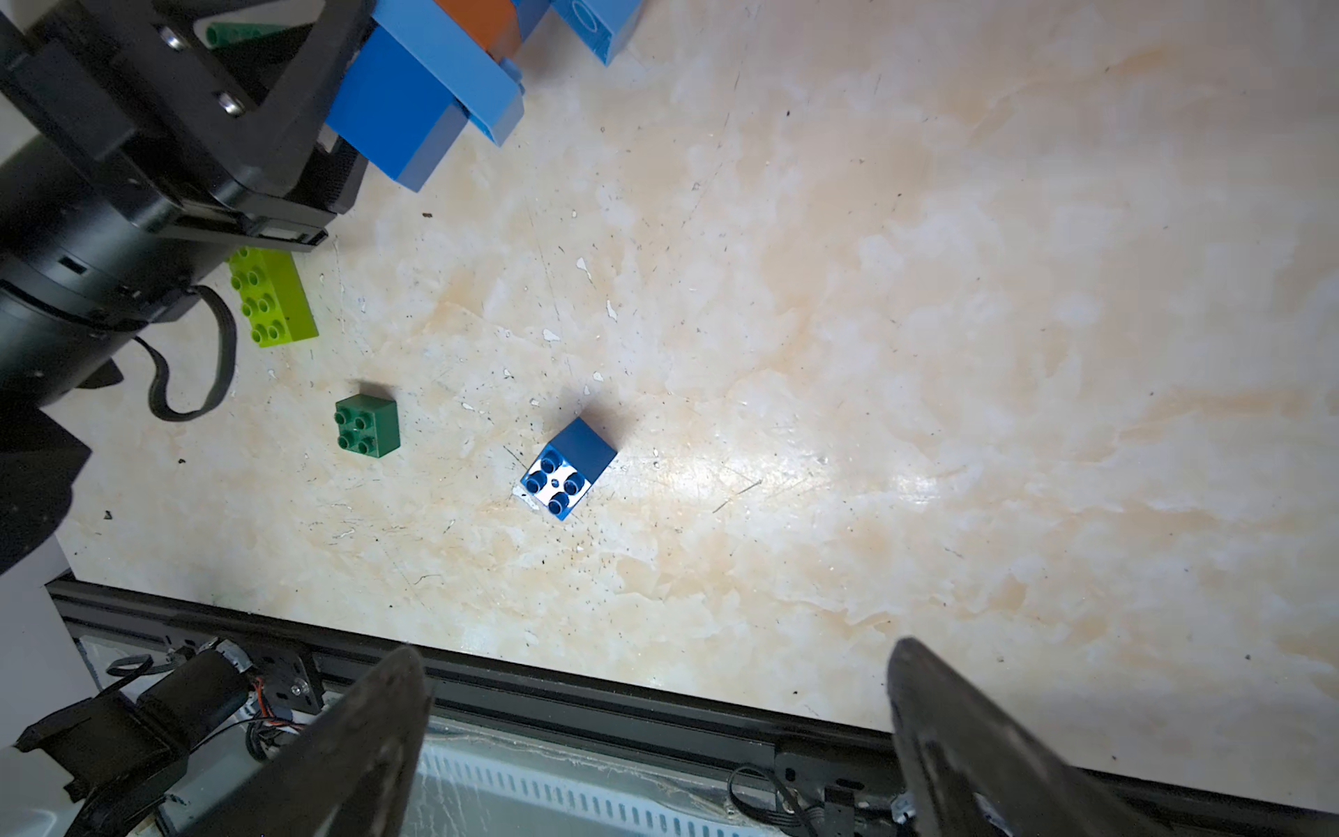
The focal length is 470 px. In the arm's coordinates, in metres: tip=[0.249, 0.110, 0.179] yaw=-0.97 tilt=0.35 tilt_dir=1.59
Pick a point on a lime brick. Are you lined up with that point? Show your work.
Lime brick: pixel (276, 309)
Where the gripper would land: (749, 416)
Error right in the image ≈ -0.298 m
Error up in the image ≈ 0.044 m
Image right, in the arm's axes = (cos(yaw), sin(yaw)) = (cos(-0.97), sin(-0.97)) = (0.565, -0.825)
Image up, in the arm's axes = (-sin(yaw), cos(yaw)) = (0.825, 0.565)
Move = error right * image right + error up * image up = -0.298 * (0.565, -0.825) + 0.044 * (0.825, 0.565) = (-0.132, 0.271) m
New position = tip + move = (0.249, 0.110) + (-0.132, 0.271) = (0.117, 0.381) m
Distance to move = sqrt((-0.132)^2 + 0.271^2) = 0.301 m
Lined up (within 0.02 m)? 0.301 >= 0.02, so no
